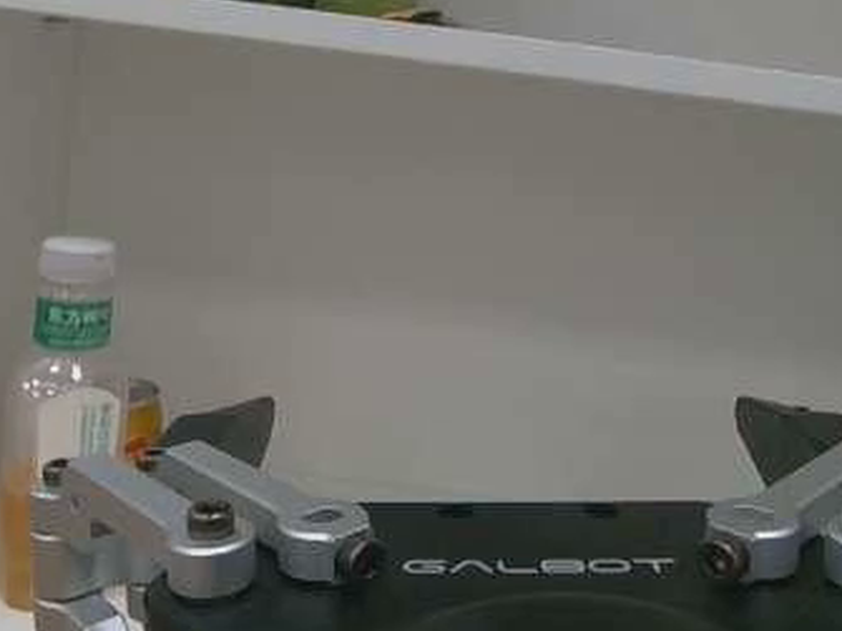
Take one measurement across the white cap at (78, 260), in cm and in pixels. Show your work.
True span ≈ 3.8 cm
Edge pixels: (41, 260), (114, 260)
Apparent span = 114 - 41 = 73 px
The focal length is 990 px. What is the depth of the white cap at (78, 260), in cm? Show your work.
Distance = focal length × true span / apparent span = 990 × 3.8 / 73 = 51.5 cm
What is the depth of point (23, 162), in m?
0.684
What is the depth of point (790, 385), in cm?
76.4
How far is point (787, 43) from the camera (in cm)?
73.9
